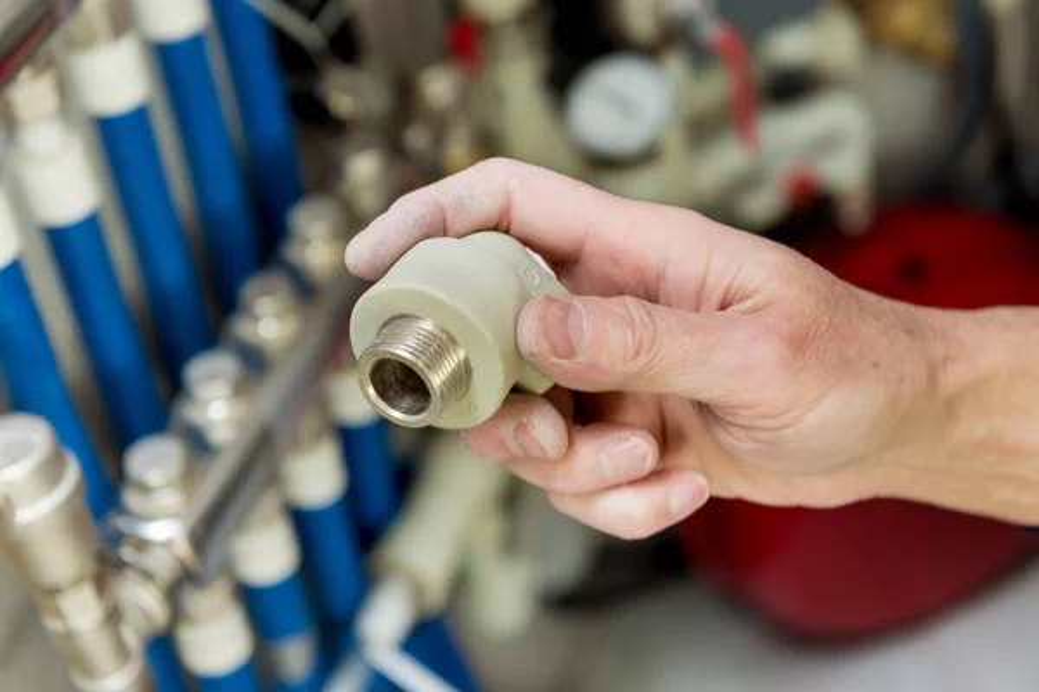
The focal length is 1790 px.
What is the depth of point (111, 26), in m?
0.534
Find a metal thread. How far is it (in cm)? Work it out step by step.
Location: (414, 372)
Endpoints: (361, 355), (468, 390)
Size in pixels = sqrt((468 - 361)^2 + (390 - 355)^2) = 113 px
Physical size: about 2.9 cm
Depth = focal length * physical size / size in pixels = 1790 * 2.9 / 113 = 45.9 cm
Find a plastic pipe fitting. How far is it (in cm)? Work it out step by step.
Location: (449, 331)
Endpoints: (381, 414), (520, 244)
Size in pixels = sqrt((520 - 381)^2 + (414 - 244)^2) = 220 px
Physical size: about 5.7 cm
Depth = focal length * physical size / size in pixels = 1790 * 5.7 / 220 = 46.4 cm
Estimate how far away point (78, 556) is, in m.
0.511
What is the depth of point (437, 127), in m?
0.688
